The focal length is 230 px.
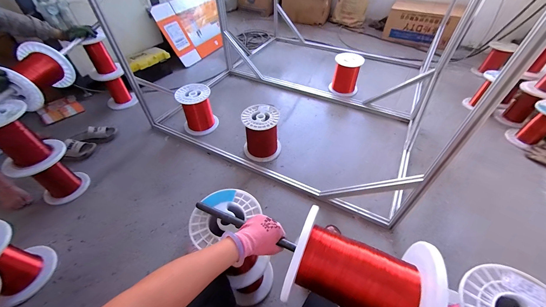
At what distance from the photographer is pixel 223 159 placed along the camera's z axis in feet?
4.122

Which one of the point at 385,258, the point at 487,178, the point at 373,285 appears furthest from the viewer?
the point at 487,178

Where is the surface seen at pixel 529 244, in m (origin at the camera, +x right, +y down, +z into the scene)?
(1.019, 0.364, 0.915)

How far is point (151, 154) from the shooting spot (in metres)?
1.303

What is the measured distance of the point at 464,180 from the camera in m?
1.134

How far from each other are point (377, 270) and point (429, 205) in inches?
34.14

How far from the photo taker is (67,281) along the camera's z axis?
2.825 feet

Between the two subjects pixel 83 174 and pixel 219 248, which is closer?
pixel 219 248

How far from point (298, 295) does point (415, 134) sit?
3.326 ft

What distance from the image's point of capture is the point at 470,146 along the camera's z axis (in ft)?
4.136

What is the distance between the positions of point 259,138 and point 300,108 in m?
0.529

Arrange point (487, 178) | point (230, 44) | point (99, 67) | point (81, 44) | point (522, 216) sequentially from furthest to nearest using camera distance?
point (230, 44), point (99, 67), point (81, 44), point (487, 178), point (522, 216)

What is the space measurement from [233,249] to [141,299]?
0.162 metres

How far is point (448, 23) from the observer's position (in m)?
1.620

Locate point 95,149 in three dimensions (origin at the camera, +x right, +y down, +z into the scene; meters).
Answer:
(-1.013, -0.021, 1.311)

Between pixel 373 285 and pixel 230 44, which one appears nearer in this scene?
pixel 373 285

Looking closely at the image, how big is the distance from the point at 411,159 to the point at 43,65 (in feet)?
6.020

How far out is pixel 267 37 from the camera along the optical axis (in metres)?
2.337

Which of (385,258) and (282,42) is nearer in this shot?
(385,258)

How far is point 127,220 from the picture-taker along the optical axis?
1.038 m

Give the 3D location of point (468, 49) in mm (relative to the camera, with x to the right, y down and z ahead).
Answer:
(1680, -895, 1972)

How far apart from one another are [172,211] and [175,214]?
3.3 cm

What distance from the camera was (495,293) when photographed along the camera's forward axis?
438 millimetres
